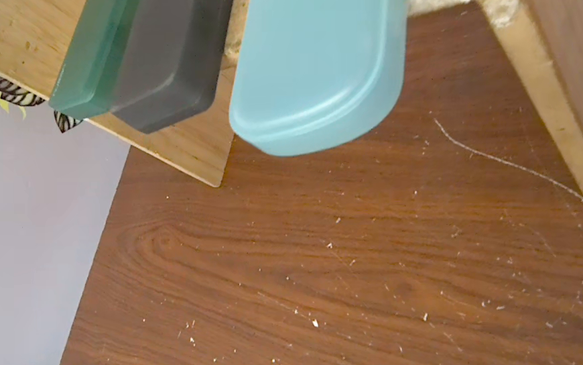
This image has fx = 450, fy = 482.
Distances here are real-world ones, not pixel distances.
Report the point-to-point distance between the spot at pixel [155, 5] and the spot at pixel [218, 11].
4.9cm.
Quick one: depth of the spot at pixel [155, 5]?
27.4cm.
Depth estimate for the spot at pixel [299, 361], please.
40.6cm.
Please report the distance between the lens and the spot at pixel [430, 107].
41.8cm.
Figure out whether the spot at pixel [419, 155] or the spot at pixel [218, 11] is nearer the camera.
The spot at pixel [218, 11].
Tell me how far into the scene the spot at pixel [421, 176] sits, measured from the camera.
40.0cm.
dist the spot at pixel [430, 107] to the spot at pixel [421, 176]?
6.1cm.
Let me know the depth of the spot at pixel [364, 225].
41.7cm.
